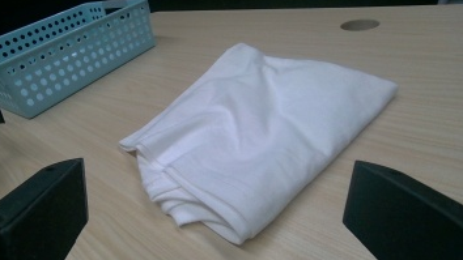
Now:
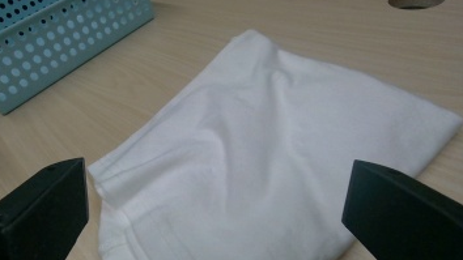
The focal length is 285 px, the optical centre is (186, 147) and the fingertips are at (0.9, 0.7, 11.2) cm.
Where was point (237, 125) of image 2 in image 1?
[240, 98]
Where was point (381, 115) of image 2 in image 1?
[343, 84]
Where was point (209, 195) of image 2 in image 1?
[225, 142]
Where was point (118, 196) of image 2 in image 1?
[153, 150]
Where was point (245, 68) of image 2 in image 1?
[240, 66]
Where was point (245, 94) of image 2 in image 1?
[244, 79]
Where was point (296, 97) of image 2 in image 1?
[281, 80]
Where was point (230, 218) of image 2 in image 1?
[244, 153]
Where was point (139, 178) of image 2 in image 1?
[169, 136]
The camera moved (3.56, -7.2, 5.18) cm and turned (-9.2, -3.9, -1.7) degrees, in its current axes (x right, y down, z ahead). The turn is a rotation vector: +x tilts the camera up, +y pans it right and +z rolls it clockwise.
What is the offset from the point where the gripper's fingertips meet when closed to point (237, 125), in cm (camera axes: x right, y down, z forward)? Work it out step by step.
In image 1: (240, 98)
Lens distortion: small
With the camera's turn undone = (240, 98) rotated by (9.2, 3.9, 1.7) degrees = (265, 50)
Parallax in y = 50 - 125 = -75 px
Pixels from centre = 50 - 147 = -97 px
Depth = (focal length · move down - pixels from centre · move ahead) / parallax = (285 · (-7.2) - (-97) · 5.18) / (-75) = (-2052 - (-502.46)) / (-75) = -1549.54 / (-75) = 20.7 cm
Right of the camera = (x - centre x) · depth / focal length = (237 - 186) · 20.7 / 285 = 3.7 cm
Down from the camera = (y - centre y) · depth / focal length = (125 - 147) · 20.7 / 285 = -1.6 cm
Offset = (right, down, depth) - fingertips = (3.7, -1.6, 20.7) - (0.9, 0.7, 11.2) = (2.8, -2.3, 9.5) cm
Between the fingers? no
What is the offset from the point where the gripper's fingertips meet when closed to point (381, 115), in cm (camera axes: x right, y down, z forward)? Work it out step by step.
In image 1: (343, 84)
Lens distortion: small
With the camera's turn undone = (343, 84) rotated by (9.2, 3.9, 1.7) degrees = (381, 35)
Parallax in y = 35 - 115 = -80 px
Pixels from centre = 35 - 147 = -112 px
Depth = (focal length · move down - pixels from centre · move ahead) / parallax = (285 · (-7.2) - (-112) · 5.18) / (-80) = (-2052 - (-580.16)) / (-80) = -1471.84 / (-80) = 18.4 cm
Right of the camera = (x - centre x) · depth / focal length = (381 - 186) · 18.4 / 285 = 12.6 cm
Down from the camera = (y - centre y) · depth / focal length = (115 - 147) · 18.4 / 285 = -2.1 cm
Offset = (right, down, depth) - fingertips = (12.6, -2.1, 18.4) - (0.9, 0.7, 11.2) = (11.7, -2.8, 7.2) cm
Between the fingers? no
